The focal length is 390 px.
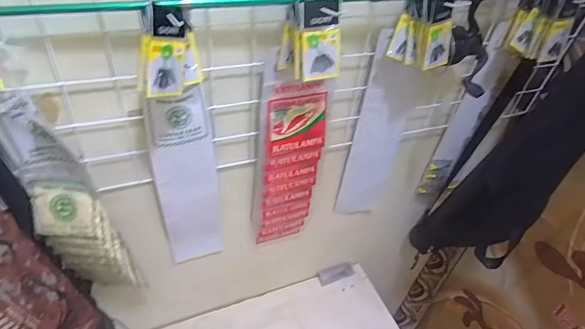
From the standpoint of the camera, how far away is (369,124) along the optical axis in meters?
0.694

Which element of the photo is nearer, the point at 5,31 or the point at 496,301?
the point at 5,31

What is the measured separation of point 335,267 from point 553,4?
709 millimetres

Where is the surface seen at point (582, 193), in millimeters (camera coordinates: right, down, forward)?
(583, 59, 776)

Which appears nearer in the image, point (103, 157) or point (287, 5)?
point (287, 5)

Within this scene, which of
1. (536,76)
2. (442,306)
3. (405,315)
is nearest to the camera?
(536,76)

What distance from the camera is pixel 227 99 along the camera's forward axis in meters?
0.561

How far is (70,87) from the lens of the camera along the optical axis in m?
0.467

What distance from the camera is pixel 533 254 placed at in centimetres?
88.3

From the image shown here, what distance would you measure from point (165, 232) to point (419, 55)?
0.509 metres

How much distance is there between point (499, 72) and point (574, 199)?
324mm

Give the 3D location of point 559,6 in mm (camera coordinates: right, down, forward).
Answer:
(387, -229, 558)

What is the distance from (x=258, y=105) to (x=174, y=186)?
0.588ft

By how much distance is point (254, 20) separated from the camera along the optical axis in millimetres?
502

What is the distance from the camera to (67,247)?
55.8cm

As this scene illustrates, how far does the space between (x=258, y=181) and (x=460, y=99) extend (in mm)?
413

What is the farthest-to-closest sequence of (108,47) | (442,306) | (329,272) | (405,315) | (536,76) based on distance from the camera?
1. (405,315)
2. (442,306)
3. (329,272)
4. (536,76)
5. (108,47)

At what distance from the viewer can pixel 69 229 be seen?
0.533 m

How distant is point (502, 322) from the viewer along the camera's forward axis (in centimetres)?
101.0

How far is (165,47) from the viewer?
0.429 m

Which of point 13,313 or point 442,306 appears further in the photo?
point 442,306

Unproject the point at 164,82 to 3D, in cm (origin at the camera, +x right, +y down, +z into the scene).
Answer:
(-14.5, -9.4, 43.9)

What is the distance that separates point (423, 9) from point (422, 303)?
3.368ft
